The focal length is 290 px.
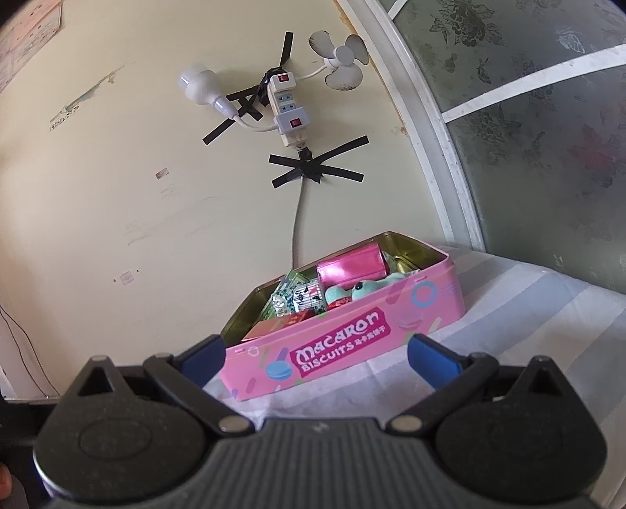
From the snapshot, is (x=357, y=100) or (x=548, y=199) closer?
(x=548, y=199)

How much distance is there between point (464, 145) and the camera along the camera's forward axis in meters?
0.516

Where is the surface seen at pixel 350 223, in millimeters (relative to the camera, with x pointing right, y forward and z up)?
(67, 640, 103)

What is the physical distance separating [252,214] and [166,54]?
483 millimetres

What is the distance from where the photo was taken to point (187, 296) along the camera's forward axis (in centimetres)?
62.0

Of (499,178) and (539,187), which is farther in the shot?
(499,178)

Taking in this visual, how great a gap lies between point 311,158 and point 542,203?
46.8 centimetres

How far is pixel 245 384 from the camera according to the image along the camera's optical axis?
12.38 inches

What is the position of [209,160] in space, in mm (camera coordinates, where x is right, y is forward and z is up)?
(-240, 569, 238)

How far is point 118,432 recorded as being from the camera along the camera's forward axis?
4.4 centimetres

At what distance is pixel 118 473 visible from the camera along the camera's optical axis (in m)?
0.034

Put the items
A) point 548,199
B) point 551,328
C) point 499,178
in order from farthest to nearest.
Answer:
point 499,178, point 548,199, point 551,328

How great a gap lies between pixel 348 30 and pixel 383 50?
0.120m

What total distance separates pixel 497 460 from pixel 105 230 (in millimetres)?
768

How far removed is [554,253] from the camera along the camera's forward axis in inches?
15.62

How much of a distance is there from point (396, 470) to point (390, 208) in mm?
646

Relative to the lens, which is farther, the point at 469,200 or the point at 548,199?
the point at 469,200

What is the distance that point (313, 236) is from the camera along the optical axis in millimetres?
634

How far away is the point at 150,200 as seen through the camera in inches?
22.22

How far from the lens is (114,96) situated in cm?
49.0

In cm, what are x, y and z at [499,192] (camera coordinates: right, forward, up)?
(35.4, 48.6, 15.4)

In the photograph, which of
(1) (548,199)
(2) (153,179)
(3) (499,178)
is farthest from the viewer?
(2) (153,179)

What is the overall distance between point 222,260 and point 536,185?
63.7cm
